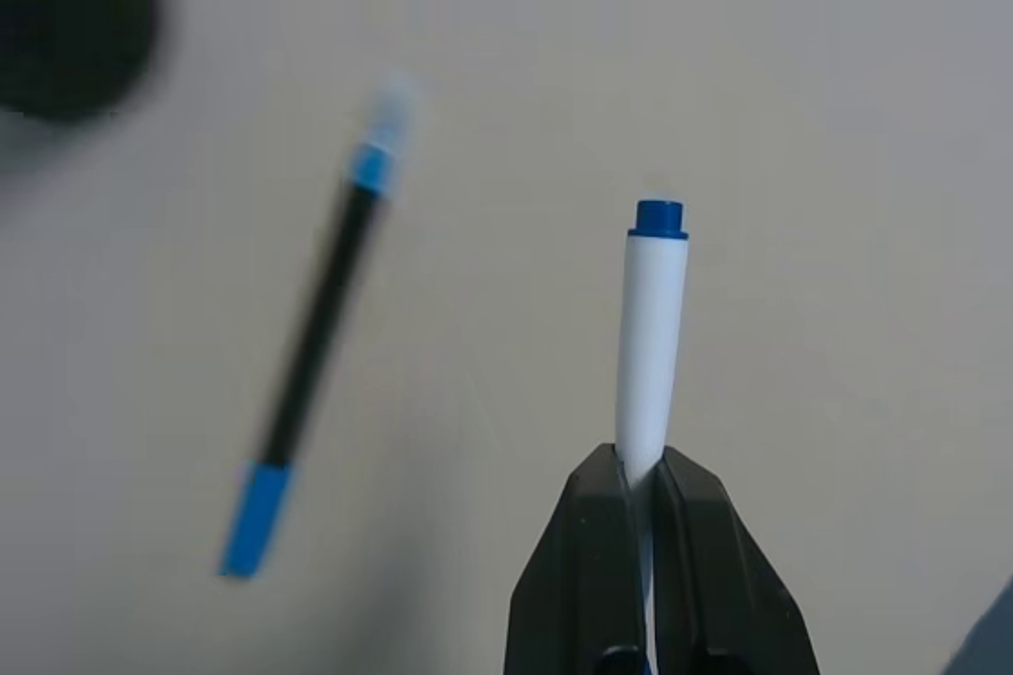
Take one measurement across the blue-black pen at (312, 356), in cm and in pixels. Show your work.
True size ≈ 16.1 cm
Edge pixels: (239, 578), (401, 90)
Size in pixels = sqrt((401 - 239)^2 + (578 - 90)^2) = 514 px
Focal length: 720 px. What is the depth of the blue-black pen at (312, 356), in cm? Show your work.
Depth = focal length * true size / size in pixels = 720 * 16.1 / 514 = 22.6 cm
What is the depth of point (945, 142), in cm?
22.2
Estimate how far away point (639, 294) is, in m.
0.113
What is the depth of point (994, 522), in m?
0.229
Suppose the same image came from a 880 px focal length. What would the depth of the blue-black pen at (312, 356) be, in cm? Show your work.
Depth = focal length * true size / size in pixels = 880 * 16.1 / 514 = 27.6 cm
